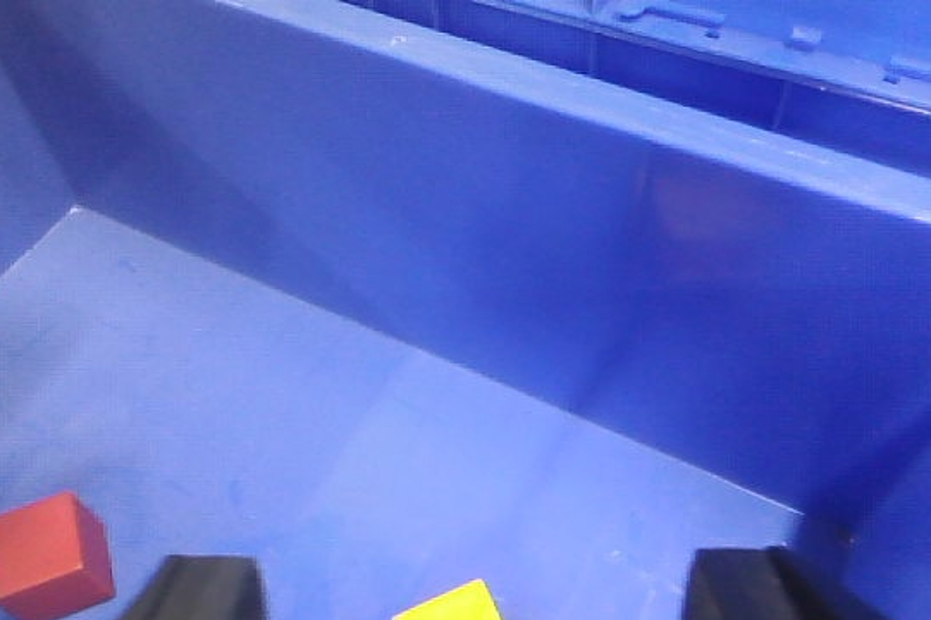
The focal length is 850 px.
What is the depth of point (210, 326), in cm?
43.7
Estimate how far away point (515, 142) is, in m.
0.297
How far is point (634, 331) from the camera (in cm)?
33.9
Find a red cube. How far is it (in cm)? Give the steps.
Location: (47, 550)
Opposite edges: (27, 504), (65, 615)
Apparent span = √((65 − 27)² + (615 − 504)²) = 117 px
Actual span ≈ 4.8 cm
Depth = focal length × actual span ÷ apparent span = 850 × 4.8 ÷ 117 = 34.9 cm
